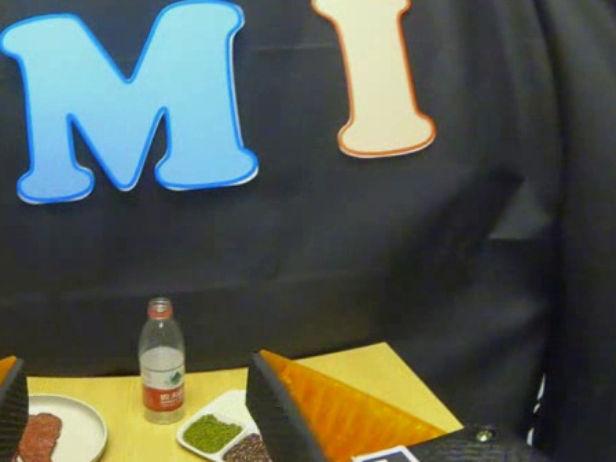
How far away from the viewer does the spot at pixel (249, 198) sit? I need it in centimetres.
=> about 64 cm
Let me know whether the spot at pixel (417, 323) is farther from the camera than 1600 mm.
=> no
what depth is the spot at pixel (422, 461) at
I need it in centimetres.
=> about 8 cm
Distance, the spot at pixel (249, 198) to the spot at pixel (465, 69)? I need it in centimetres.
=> about 46 cm
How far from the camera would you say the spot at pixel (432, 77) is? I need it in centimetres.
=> about 68 cm
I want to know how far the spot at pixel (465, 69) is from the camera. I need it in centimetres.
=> about 70 cm
